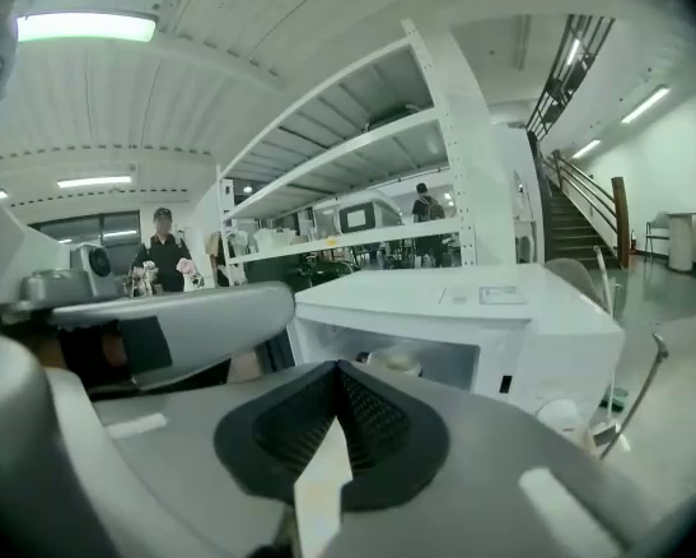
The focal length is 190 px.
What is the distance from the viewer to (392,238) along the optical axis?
2.445 ft

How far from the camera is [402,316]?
20.5cm

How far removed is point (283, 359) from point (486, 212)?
1104mm

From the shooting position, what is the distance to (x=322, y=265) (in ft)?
4.38

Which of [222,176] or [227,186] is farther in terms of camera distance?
[227,186]

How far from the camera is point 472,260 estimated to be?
0.60 m

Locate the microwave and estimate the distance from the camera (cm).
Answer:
[500, 316], 14.7 cm

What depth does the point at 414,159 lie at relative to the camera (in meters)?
0.99

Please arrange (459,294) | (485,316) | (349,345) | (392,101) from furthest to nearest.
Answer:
(392,101) → (349,345) → (459,294) → (485,316)

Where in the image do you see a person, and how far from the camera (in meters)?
(166,251), 1.283 meters

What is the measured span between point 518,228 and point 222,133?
14.418ft

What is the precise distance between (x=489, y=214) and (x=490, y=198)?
8.7cm

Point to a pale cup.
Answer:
(393, 361)

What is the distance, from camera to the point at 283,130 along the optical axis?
1.05 metres

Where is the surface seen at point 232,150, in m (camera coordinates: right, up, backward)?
(-1.811, 1.985, -2.359)

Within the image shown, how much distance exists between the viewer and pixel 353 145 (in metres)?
0.73

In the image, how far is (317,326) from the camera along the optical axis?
0.41 meters

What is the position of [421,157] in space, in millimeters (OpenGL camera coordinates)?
(432, 697, -954)

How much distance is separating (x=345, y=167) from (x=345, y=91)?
1.456 feet

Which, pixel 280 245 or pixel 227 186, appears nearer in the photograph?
pixel 280 245
